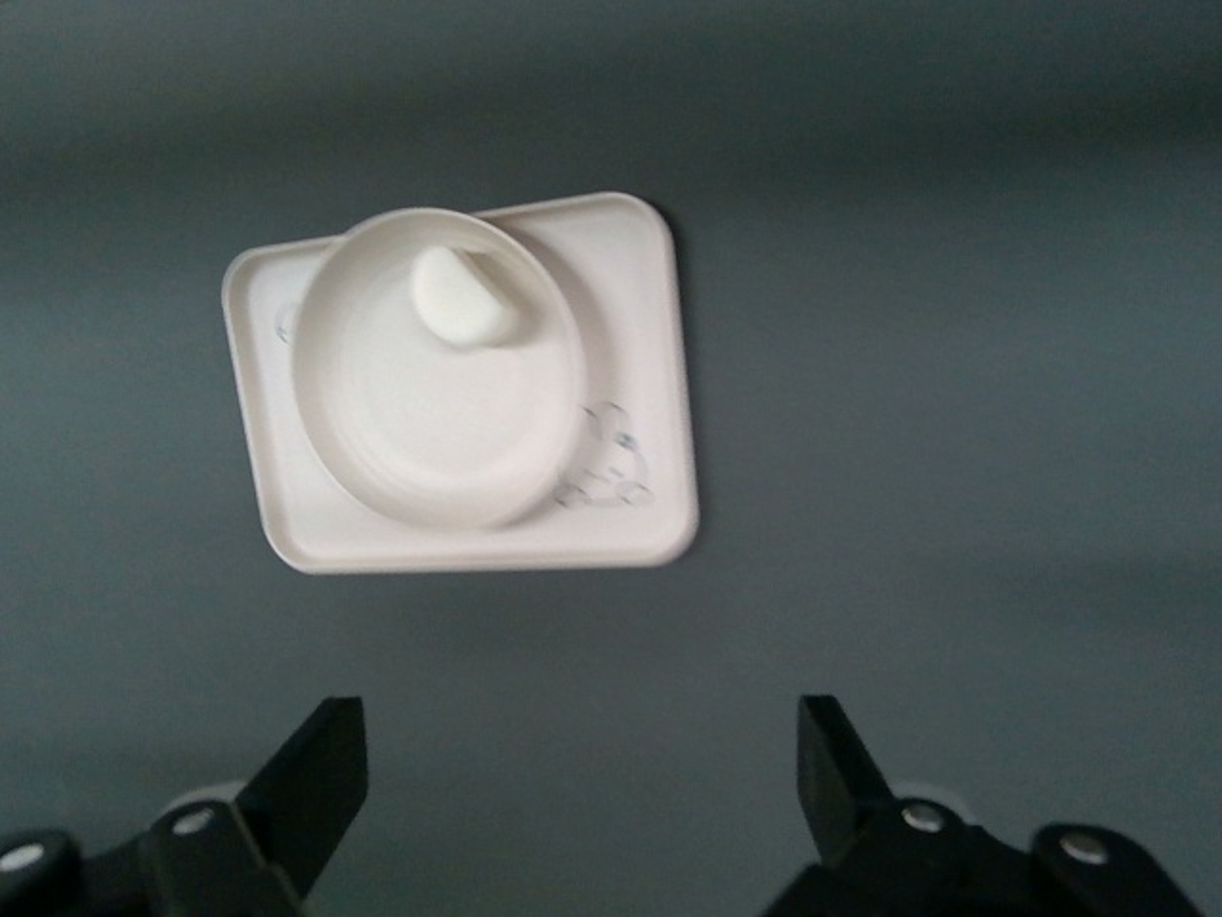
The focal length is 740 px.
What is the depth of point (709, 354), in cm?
43.2
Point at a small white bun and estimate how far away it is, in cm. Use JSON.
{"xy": [468, 295], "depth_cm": 44.0}
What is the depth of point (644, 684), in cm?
47.9
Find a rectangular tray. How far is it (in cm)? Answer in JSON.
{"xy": [648, 344], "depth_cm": 43.5}
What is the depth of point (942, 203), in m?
0.390
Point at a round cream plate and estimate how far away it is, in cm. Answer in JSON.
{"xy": [430, 430], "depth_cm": 47.8}
